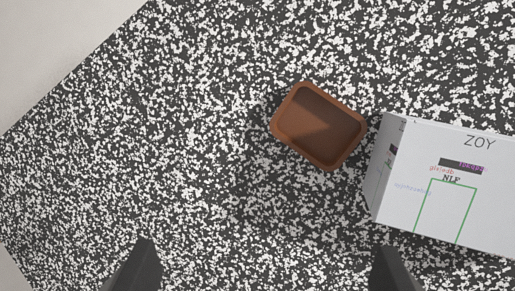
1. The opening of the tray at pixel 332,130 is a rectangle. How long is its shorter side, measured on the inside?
around 4.7cm
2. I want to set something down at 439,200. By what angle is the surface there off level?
around 0 deg
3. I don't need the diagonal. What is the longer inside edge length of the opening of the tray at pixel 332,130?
around 6.3cm
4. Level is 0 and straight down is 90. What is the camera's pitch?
around 73 deg
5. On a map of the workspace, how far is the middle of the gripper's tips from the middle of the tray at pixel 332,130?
around 2.6cm
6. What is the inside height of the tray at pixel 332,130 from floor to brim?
around 1.2cm
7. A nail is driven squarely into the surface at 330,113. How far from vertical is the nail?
around 0 deg
